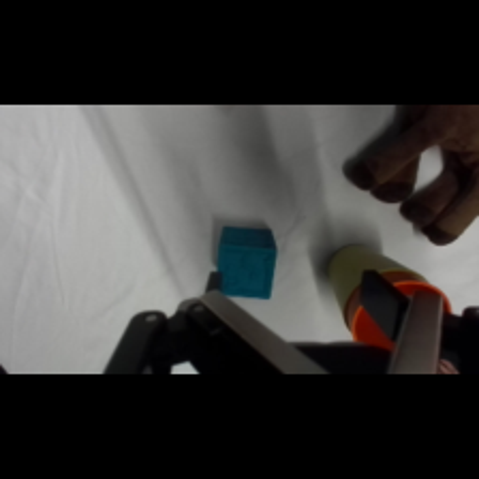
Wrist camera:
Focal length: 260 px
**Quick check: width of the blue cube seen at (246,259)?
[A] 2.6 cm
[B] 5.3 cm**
B

